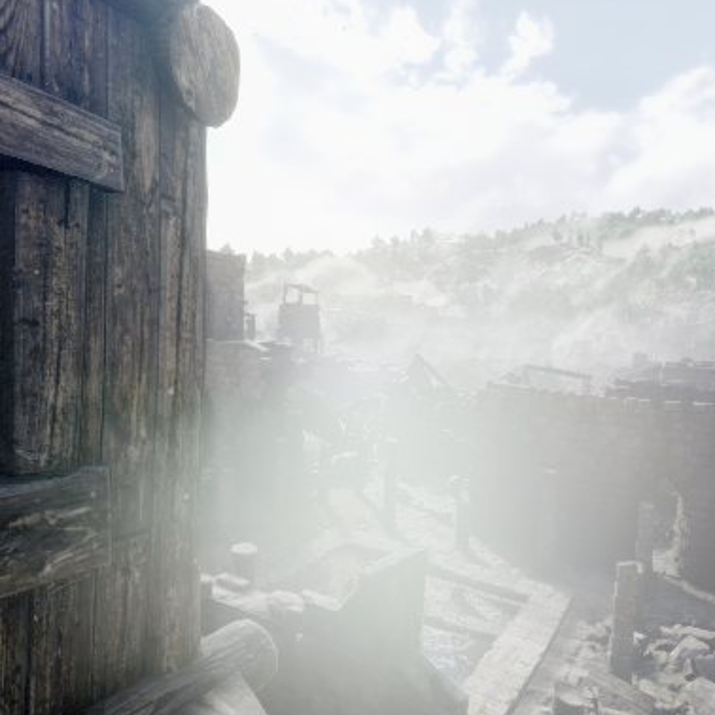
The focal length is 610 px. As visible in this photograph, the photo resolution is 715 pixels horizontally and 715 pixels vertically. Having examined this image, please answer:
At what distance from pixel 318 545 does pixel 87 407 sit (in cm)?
2350

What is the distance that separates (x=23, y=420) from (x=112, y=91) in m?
1.13

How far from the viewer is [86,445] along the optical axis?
2047 millimetres

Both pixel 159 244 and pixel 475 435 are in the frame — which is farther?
pixel 475 435

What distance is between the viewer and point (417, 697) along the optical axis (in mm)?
8221

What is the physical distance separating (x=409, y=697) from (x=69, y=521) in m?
7.64

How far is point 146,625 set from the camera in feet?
7.82

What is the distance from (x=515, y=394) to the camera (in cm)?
2723

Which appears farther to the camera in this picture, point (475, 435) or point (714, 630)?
point (475, 435)

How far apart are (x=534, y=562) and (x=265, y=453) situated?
506 inches

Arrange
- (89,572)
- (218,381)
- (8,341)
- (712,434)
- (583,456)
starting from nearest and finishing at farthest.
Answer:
1. (8,341)
2. (89,572)
3. (712,434)
4. (583,456)
5. (218,381)

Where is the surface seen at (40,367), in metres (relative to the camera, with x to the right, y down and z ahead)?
(-0.95, 0.03, 1.83)

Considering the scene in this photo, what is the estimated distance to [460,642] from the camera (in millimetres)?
18803

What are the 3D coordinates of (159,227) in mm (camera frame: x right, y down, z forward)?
(-739, -490, 2246)

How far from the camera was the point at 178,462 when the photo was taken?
2.40 m

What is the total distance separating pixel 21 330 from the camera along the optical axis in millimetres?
1778

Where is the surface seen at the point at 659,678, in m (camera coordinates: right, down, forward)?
(8.19, 8.63, 16.86)

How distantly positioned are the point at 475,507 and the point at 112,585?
2727 centimetres

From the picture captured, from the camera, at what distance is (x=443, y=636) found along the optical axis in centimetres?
1907

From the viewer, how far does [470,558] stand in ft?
81.5

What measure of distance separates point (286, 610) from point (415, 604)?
1.92 meters

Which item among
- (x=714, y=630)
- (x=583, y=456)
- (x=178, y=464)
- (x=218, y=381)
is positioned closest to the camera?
(x=178, y=464)

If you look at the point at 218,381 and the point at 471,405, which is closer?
the point at 218,381
